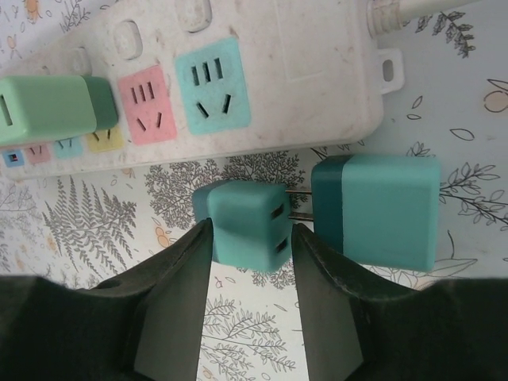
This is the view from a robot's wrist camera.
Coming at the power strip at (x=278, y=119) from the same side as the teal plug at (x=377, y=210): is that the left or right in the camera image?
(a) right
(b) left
a
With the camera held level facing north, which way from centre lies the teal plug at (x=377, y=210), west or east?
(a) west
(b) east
b
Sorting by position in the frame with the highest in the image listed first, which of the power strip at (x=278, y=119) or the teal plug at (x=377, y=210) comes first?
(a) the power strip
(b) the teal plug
a
